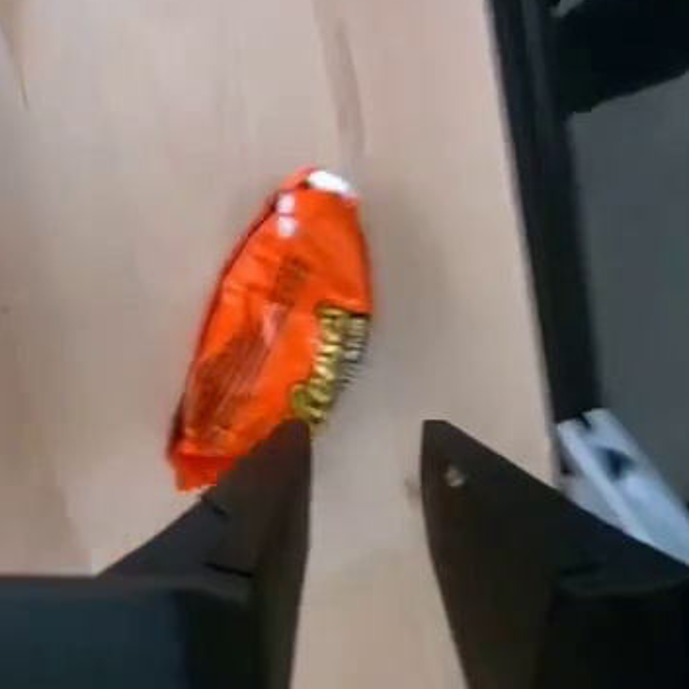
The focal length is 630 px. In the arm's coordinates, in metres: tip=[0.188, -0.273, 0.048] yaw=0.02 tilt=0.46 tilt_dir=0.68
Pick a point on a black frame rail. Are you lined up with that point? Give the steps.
Black frame rail: pixel (531, 202)
Going straight down, the gripper lands at: (276, 403)
Offset right in the image ~ 0.076 m
Offset up in the image ~ 0.053 m
Image right, in the arm's axes = (cos(yaw), sin(yaw)) = (cos(0.02), sin(0.02)) = (1.000, 0.020)
Image up, in the arm's axes = (-sin(yaw), cos(yaw)) = (-0.020, 1.000)
Move = offset right * image right + offset up * image up = 0.076 * (1.000, 0.020) + 0.053 * (-0.020, 1.000) = (0.075, 0.055) m
New position = tip + move = (0.188, -0.273) + (0.075, 0.055) = (0.263, -0.218) m
Length of the move = sqrt(0.075**2 + 0.055**2) = 0.093 m
Lined up (within 0.02 m)? 0.093 >= 0.02, so no
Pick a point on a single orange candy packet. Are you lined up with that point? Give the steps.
Single orange candy packet: pixel (278, 328)
Going straight down, the gripper lands at: (276, 403)
Offset right in the image ~ -0.006 m
Offset up in the image ~ 0.020 m
Image right, in the arm's axes = (cos(yaw), sin(yaw)) = (cos(0.02), sin(0.02)) = (1.000, 0.020)
Image up, in the arm's axes = (-sin(yaw), cos(yaw)) = (-0.020, 1.000)
Move = offset right * image right + offset up * image up = -0.006 * (1.000, 0.020) + 0.020 * (-0.020, 1.000) = (-0.006, 0.020) m
New position = tip + move = (0.188, -0.273) + (-0.006, 0.020) = (0.182, -0.253) m
Length of the move = sqrt((-0.006)**2 + 0.020**2) = 0.021 m
Lined up (within 0.02 m)? 0.021 >= 0.02, so no
